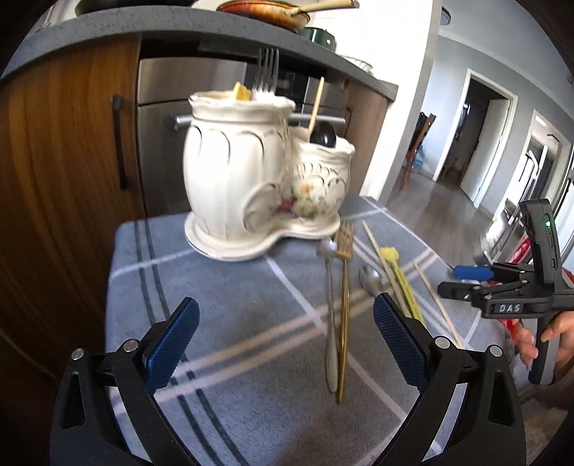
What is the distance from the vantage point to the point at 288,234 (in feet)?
0.768

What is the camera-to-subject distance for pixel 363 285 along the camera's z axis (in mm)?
222

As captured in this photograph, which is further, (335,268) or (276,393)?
(335,268)

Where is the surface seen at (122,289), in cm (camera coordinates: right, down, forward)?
(-15.2, 4.9, 15.9)

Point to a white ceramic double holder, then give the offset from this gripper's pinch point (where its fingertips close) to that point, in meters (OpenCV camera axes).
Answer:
[250,186], offset (-0.026, -0.071, 0.025)

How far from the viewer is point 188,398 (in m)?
0.109

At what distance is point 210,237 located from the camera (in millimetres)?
198

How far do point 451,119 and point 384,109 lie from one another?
8.791 feet

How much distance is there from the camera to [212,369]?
0.131 metres

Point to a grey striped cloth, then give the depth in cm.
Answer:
[233,358], 14.2 cm

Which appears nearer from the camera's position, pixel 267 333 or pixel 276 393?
pixel 276 393

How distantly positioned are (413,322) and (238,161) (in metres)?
0.140

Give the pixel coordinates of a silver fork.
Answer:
[267, 72]

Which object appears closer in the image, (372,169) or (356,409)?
(356,409)

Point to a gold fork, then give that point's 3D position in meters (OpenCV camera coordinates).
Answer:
(344,286), at (0.058, 0.050, 0.214)

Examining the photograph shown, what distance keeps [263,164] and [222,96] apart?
0.084 m

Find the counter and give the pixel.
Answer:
(263,37)

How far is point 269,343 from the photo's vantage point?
0.158m

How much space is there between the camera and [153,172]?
12.37 inches

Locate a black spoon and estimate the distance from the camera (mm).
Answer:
(323, 134), 227 mm

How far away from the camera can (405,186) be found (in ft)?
7.023

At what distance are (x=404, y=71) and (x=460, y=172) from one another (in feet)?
14.015

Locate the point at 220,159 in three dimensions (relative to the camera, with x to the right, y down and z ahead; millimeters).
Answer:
(-45, -53, 140)
